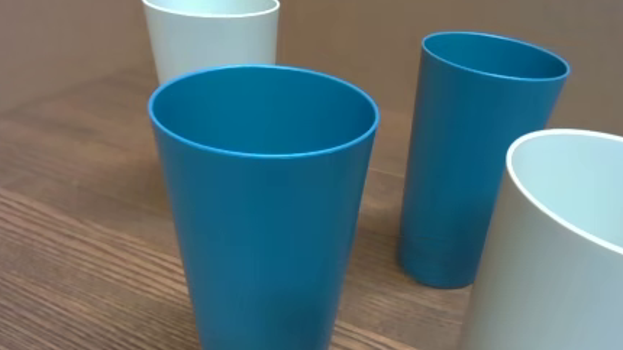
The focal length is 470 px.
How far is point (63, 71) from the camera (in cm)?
55.1
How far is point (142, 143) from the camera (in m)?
0.480
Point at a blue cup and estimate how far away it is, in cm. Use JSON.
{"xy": [265, 127], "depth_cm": 23.6}
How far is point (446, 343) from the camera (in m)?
0.313
